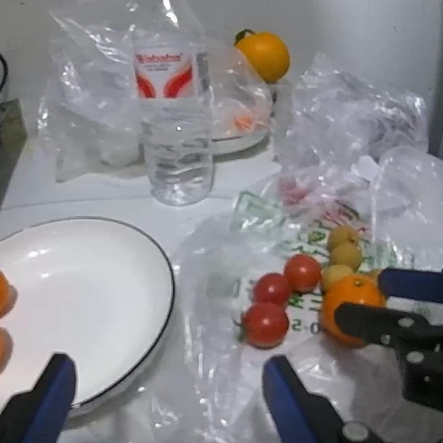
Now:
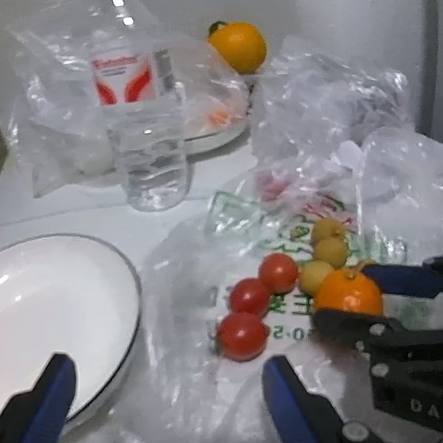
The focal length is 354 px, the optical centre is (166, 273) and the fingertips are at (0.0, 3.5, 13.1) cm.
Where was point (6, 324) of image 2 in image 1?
[29, 303]
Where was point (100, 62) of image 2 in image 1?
[144, 56]
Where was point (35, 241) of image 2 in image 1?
[63, 222]
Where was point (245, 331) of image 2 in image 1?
[269, 320]
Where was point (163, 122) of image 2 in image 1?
[199, 121]
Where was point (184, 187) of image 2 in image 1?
[208, 185]
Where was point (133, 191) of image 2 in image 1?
[160, 184]
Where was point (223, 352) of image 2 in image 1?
[246, 339]
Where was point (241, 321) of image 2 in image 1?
[267, 311]
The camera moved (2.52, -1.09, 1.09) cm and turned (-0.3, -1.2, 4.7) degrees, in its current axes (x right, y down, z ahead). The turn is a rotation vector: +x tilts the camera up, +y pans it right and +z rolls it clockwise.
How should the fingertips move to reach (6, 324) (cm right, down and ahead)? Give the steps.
In image 1: (29, 303)
Lens distortion: too large to triangulate
Depth: about 24.4 cm
Right of the camera: about -12.0 cm
Down from the camera: about 3.9 cm
From the fingertips = (right, down, depth) - fingertips = (-12.0, 3.9, 24.4) - (0.0, 3.5, 13.1) = (-12.0, 0.4, 11.3) cm
Would the fingertips close on that exact spot? no
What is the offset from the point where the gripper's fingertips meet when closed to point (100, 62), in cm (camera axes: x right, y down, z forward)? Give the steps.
In image 1: (144, 56)
Lens distortion: too large to triangulate
Depth: about 24.2 cm
Right of the camera: about -5.2 cm
Down from the camera: about -16.8 cm
From the fingertips = (right, down, depth) - fingertips = (-5.2, -16.8, 24.2) - (0.0, 3.5, 13.1) = (-5.2, -20.3, 11.1) cm
Would the fingertips close on that exact spot? no
